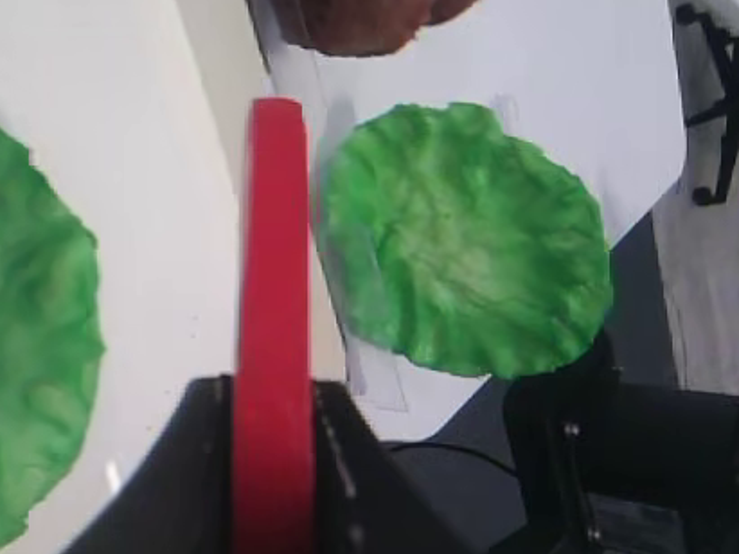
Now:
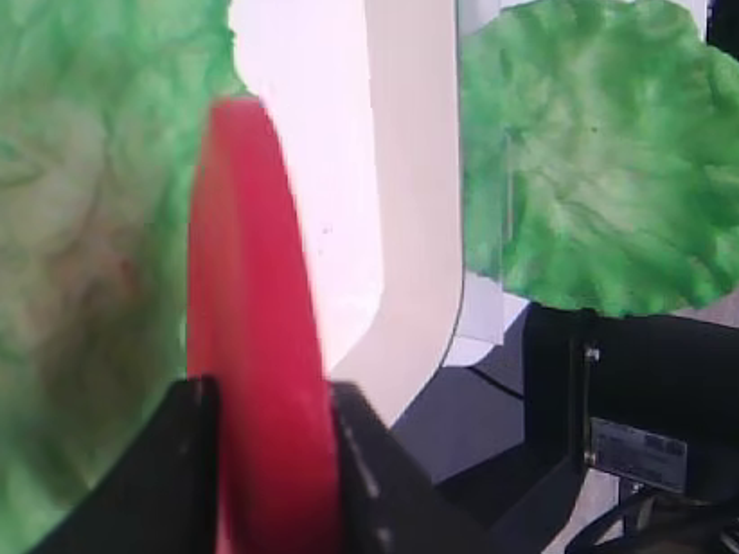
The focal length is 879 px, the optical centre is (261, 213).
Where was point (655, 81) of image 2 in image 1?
[483, 170]
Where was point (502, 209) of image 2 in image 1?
[395, 292]
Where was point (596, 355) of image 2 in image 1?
[575, 431]
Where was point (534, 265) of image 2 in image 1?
[438, 340]
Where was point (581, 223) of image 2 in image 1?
[462, 298]
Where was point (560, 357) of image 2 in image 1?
[539, 434]
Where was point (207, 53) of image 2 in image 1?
[23, 187]
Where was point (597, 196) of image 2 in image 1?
[466, 273]
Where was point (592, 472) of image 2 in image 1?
[607, 553]
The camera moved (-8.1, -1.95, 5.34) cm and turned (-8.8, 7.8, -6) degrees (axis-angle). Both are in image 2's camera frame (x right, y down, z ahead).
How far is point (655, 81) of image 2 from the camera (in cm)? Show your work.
Match in image 1: (483, 170)
Lens distortion: small
Without the rotation = (483, 170) rotated by (8.8, -7.8, 6) degrees = (372, 53)
Disparity in x = 372 - 655 = -283 px
Pixels from centre = 372 - 261 = 111 px
Depth = (focal length * move right - pixels from centre * move ahead) / disparity = (879 * (-8.1) - 111 * 5.34) / (-283) = (-7119.9 - 592.74) / (-283) = -7712.64 / (-283) = 27.3 cm
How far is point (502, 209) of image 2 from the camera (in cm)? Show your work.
Match in image 1: (395, 292)
Lens distortion: small
Without the rotation = (395, 292) rotated by (8.8, -7.8, 6) degrees = (272, 164)
Disparity in x = 272 - 502 = -230 px
Pixels from centre = 272 - 261 = 11 px
Depth = (focal length * move right - pixels from centre * move ahead) / disparity = (879 * (-8.1) - 11 * 5.34) / (-230) = (-7119.9 - 58.74) / (-230) = -7178.64 / (-230) = 31.2 cm
